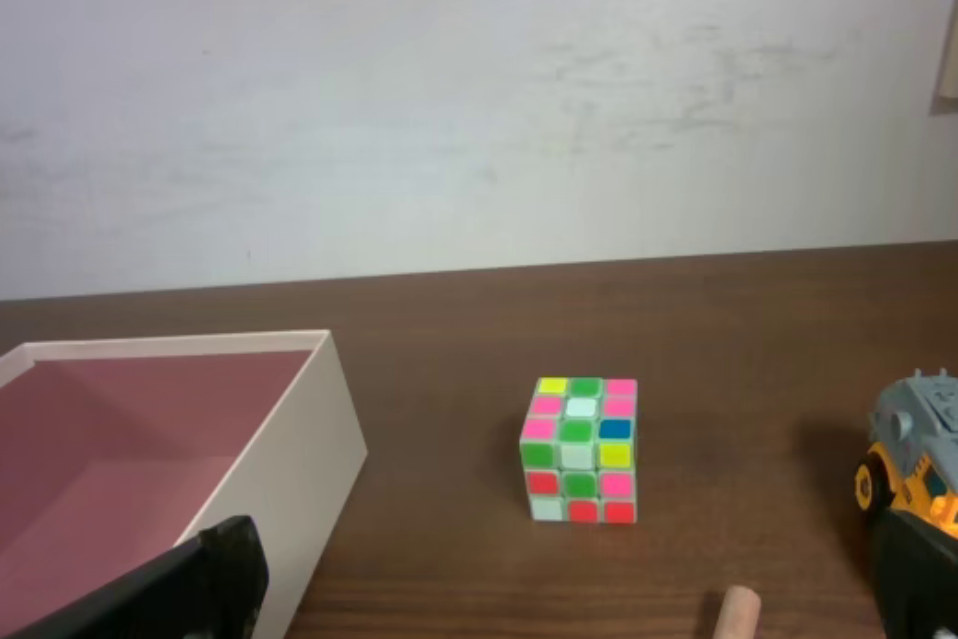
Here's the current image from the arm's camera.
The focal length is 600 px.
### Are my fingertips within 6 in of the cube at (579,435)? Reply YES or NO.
NO

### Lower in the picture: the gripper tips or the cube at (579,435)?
the gripper tips

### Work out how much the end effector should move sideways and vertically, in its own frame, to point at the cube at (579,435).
right by 0.5 in, down by 3.9 in

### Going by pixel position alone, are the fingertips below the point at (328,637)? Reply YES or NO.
NO

